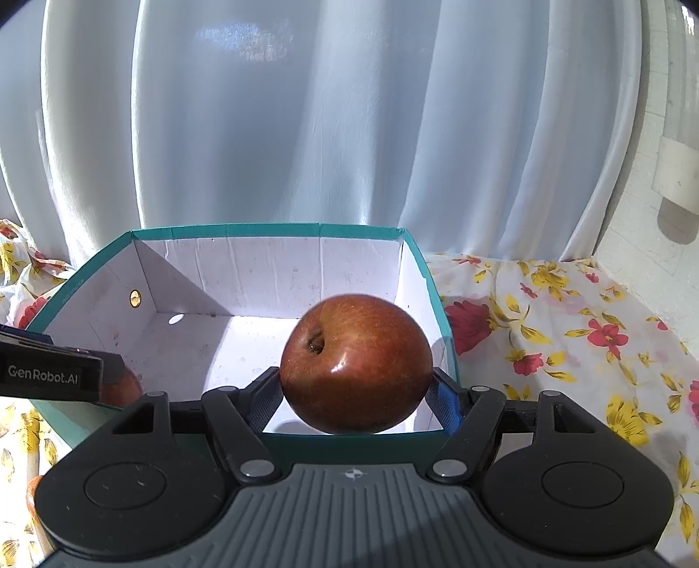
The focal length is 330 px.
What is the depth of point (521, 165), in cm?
37.4
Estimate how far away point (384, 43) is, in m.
0.278
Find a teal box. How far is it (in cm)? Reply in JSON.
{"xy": [222, 296], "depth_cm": 32.4}
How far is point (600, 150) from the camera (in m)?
0.367
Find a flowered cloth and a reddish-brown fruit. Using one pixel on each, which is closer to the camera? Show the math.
Flowered cloth: pixel (532, 328), depth ~ 33.5 cm
Reddish-brown fruit: pixel (355, 369), depth ~ 10.3 cm
Compare the depths: 10.3 < 33.5
Answer: reddish-brown fruit
